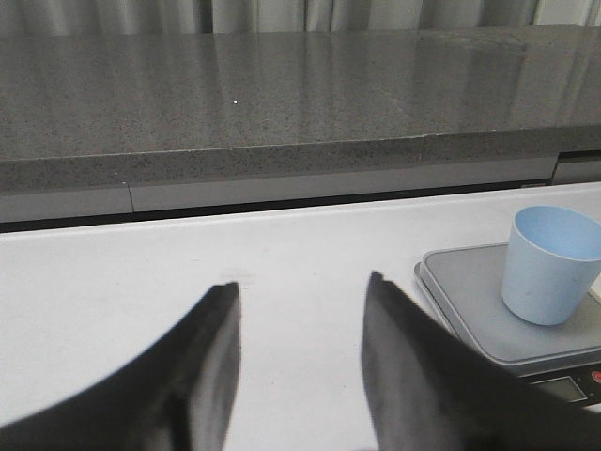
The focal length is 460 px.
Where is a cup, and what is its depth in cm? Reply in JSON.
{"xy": [564, 276], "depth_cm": 35.0}
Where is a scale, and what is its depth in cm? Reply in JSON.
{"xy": [556, 357], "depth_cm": 36.7}
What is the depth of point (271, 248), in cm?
54.0
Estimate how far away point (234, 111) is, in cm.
65.0
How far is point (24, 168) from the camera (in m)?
0.52
